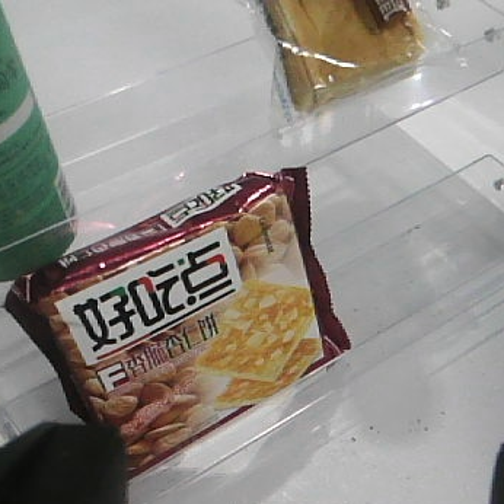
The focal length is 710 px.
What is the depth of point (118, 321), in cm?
31.3
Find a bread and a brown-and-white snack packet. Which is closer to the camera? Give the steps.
Bread: at (334, 44), depth ~ 36.5 cm
Brown-and-white snack packet: at (181, 328), depth ~ 33.1 cm
Comparison: 33.1 < 36.5
Answer: brown-and-white snack packet
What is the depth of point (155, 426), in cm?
34.9
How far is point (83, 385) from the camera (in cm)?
32.0
